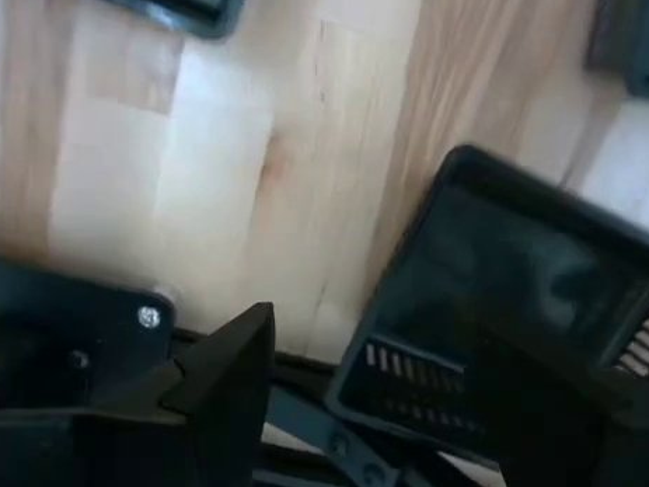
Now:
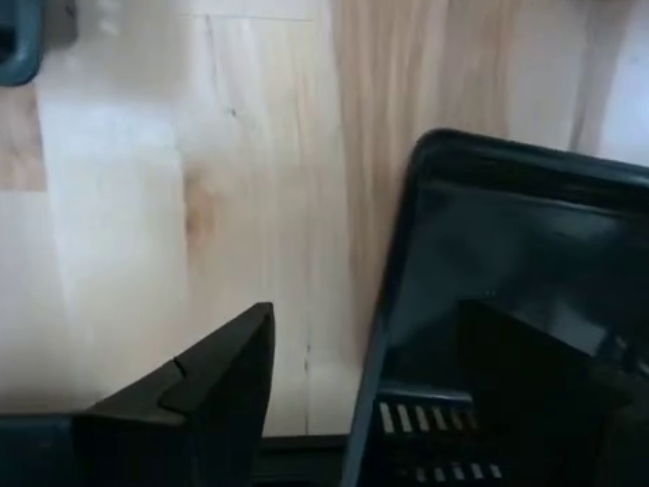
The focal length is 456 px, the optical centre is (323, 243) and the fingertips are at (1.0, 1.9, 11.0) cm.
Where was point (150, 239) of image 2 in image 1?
[232, 174]
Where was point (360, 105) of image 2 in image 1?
[413, 121]
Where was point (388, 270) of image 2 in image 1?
[400, 247]
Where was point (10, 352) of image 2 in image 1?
[102, 231]
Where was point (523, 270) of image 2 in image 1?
[500, 274]
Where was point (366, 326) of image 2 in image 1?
[371, 286]
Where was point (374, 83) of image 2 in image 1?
[428, 105]
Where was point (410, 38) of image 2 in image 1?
[462, 78]
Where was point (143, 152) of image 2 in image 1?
[248, 109]
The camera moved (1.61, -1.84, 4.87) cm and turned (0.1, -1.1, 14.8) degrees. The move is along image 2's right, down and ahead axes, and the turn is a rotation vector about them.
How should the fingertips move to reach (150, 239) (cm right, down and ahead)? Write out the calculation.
Same point in image 1: (232, 174)
Lens distortion: small
With the camera's turn undone = (232, 174) rotated by (-0.1, 1.1, -14.8) degrees = (227, 199)
Parallax in x = 227 − 150 = 77 px
Pixels from centre = 227 − 323 = -96 px
Depth = (focal length × move right − pixels from centre × move ahead) / parallax = (456 × 1.61 − (-96) × 4.87) / 77 = (734.16 − (-467.52)) / 77 = 1201.68 / 77 = 15.6 cm
Right of the camera = (x − centre x) × depth / focal length = (150 − 323) × 15.6 / 456 = -5.9 cm
Down from the camera = (y − centre y) × depth / focal length = (239 − 243) × 15.6 / 456 = -0.1 cm
From the fingertips = (right, down, depth) − fingertips = (-5.9, -0.1, 15.6) − (1.0, 1.9, 11.0) = (-6.9, -2.0, 4.6) cm
If I closed now, would that point be between the fingertips? no
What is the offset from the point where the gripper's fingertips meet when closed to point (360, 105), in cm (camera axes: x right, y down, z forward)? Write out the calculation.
Same point in image 1: (413, 121)
Lens distortion: small
With the camera's turn undone = (413, 121) rotated by (-0.1, 1.1, -14.8) degrees = (388, 101)
Parallax in x = 388 − 360 = 28 px
Pixels from centre = 388 − 323 = 65 px
Depth = (focal length × move right − pixels from centre × move ahead) / parallax = (456 × 1.61 − 65 × 4.87) / 28 = (734.16 − 316.55) / 28 = 417.61 / 28 = 14.9 cm
Right of the camera = (x − centre x) × depth / focal length = (360 − 323) × 14.9 / 456 = 1.2 cm
Down from the camera = (y − centre y) × depth / focal length = (105 − 243) × 14.9 / 456 = -4.5 cm
From the fingertips = (right, down, depth) − fingertips = (1.2, -4.5, 14.9) − (1.0, 1.9, 11.0) = (0.2, -6.4, 3.9) cm
If I closed now, would that point be between the fingertips? no
